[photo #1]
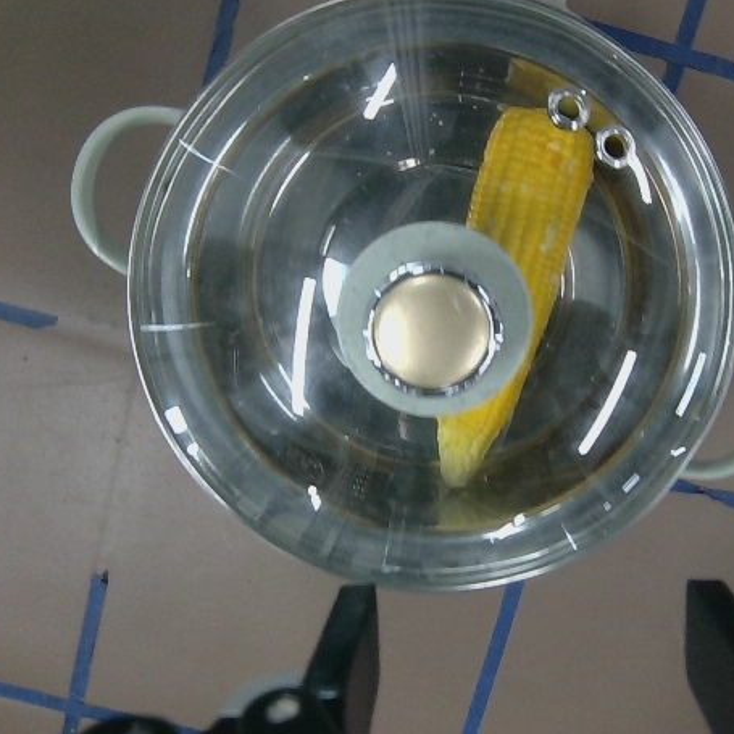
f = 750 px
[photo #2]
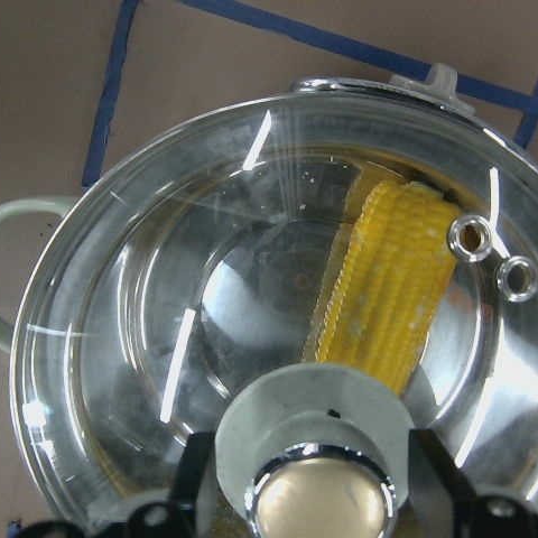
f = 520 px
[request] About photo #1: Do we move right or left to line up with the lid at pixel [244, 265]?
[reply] left
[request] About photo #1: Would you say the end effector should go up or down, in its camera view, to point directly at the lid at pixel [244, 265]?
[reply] up
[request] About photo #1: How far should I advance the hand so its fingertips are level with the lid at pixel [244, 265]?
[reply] ~187 millimetres
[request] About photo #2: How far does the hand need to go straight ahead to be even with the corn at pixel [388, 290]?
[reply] ~80 millimetres
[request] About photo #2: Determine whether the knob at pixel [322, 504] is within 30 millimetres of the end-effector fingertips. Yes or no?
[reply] yes
